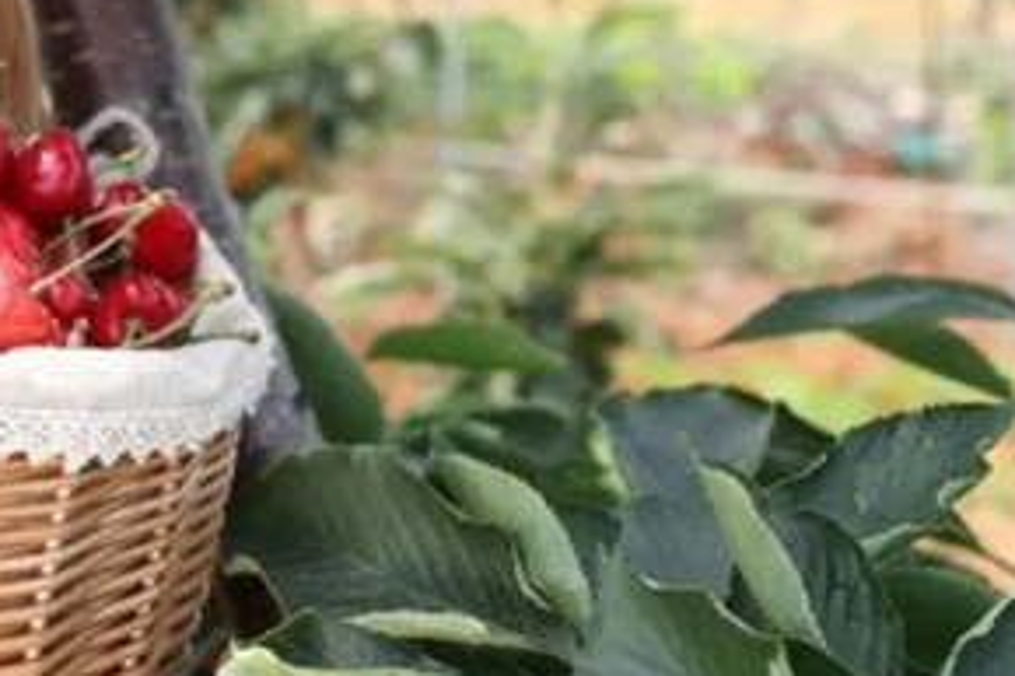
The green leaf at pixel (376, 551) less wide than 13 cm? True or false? True.
